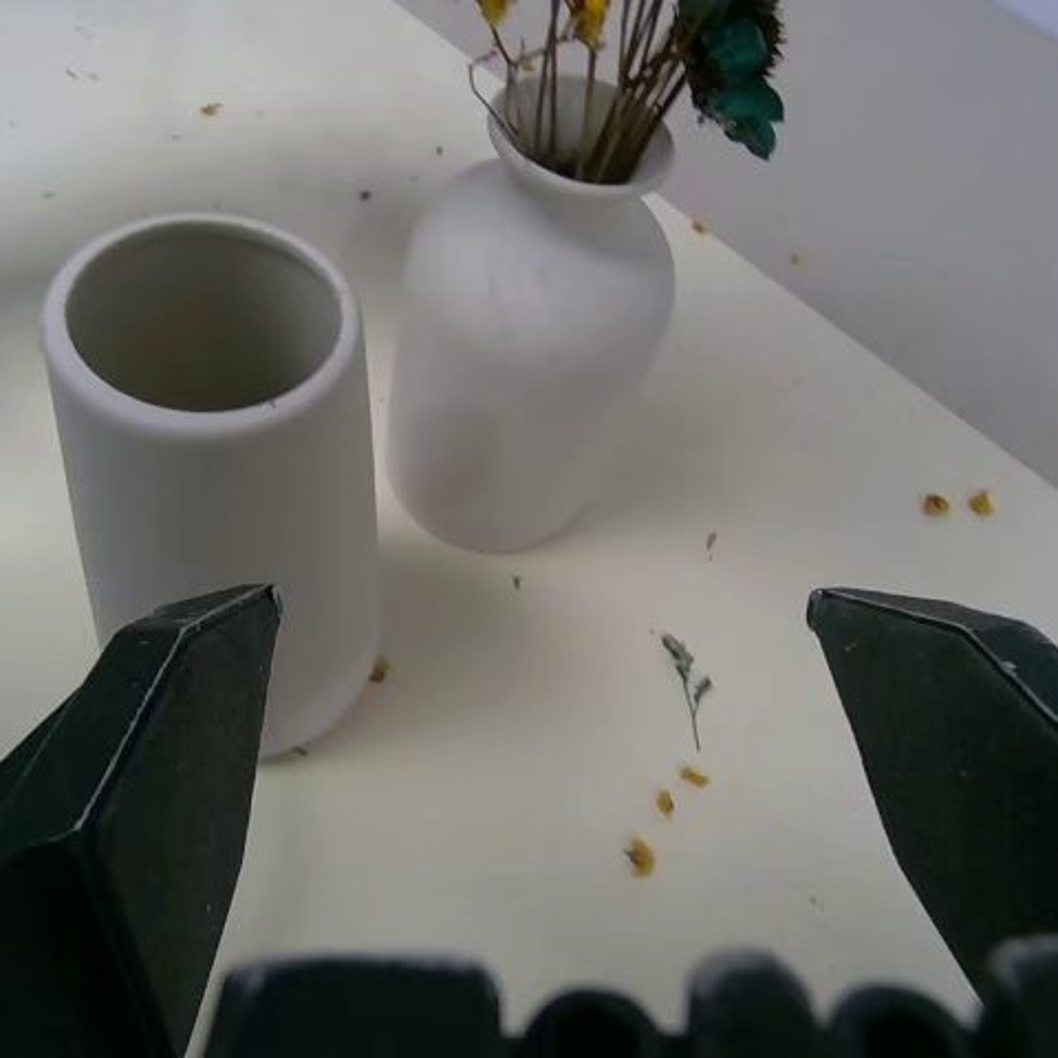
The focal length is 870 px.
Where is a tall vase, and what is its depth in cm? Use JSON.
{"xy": [541, 274], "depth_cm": 22.3}
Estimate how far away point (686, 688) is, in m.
0.297
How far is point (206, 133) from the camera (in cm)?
40.4
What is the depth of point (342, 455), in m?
0.176
